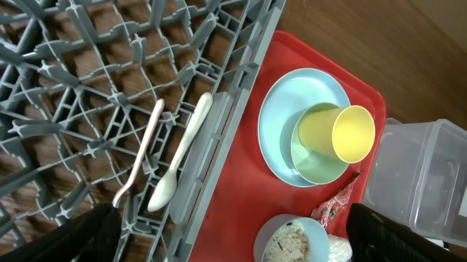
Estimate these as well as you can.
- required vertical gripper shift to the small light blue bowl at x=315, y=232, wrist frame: down 232 mm
